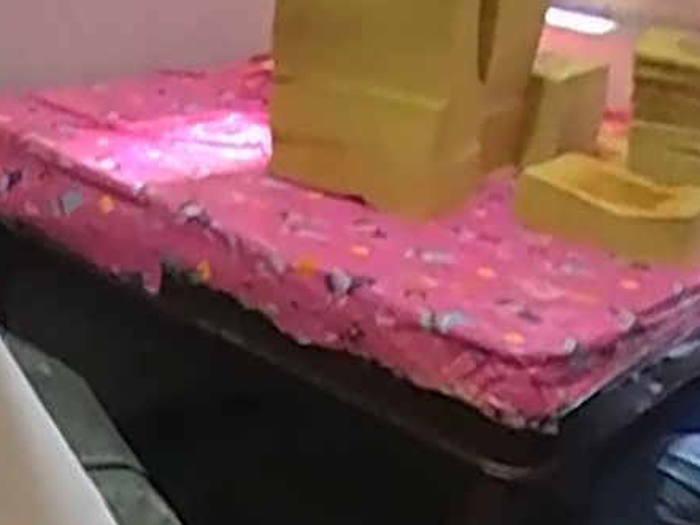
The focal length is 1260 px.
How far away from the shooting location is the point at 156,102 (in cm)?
205.0

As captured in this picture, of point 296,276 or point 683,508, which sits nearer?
point 296,276

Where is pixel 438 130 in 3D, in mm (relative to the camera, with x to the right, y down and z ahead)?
(117, -173, 1643)

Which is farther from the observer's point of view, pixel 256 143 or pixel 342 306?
pixel 256 143

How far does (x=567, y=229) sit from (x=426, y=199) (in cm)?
18.9

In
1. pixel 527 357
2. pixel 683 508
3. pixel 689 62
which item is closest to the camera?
pixel 527 357

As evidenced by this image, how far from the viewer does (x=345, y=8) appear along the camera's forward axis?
1.547m

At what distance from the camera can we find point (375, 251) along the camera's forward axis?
1.497 metres

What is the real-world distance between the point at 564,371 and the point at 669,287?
0.918ft

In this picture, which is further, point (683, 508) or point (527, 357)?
point (683, 508)

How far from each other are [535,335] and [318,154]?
1.333 ft

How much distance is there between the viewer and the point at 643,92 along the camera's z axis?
1808mm

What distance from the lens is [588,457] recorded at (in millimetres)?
1739

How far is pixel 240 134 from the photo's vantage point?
1.922 m

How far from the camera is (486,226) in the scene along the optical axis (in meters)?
1.653

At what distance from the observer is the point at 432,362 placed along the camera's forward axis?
133.3 cm

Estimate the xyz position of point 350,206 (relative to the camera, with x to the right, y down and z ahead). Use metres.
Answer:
(0.000, -0.071, 1.611)

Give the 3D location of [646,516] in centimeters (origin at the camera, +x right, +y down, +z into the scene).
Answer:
(38.7, 33.0, 166.2)

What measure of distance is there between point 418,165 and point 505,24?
0.855 ft

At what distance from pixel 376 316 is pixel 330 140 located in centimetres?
31.3

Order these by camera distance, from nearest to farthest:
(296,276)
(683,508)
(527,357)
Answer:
1. (527,357)
2. (296,276)
3. (683,508)

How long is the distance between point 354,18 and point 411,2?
0.073 metres

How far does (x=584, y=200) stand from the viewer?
5.394ft
